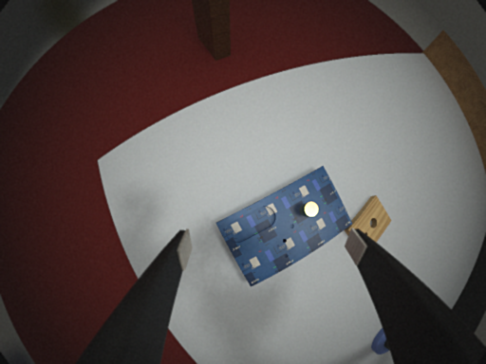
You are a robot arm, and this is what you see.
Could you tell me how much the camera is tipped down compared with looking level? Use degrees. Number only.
79

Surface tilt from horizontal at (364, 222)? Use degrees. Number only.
1

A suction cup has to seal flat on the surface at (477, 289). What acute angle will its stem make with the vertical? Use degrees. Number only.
90

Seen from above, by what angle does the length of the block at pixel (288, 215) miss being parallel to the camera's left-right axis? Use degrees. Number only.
27

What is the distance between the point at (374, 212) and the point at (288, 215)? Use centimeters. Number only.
16.9

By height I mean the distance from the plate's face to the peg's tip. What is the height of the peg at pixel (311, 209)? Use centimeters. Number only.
2.3

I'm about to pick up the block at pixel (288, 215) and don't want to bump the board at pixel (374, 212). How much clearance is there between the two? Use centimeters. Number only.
0.6

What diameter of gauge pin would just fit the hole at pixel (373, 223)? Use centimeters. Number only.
1.8

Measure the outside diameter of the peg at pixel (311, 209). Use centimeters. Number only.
1.9

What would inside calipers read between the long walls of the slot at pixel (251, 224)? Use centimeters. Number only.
3.1

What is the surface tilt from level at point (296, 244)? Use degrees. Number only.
0

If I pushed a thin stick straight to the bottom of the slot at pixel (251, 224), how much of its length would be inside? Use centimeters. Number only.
0.7

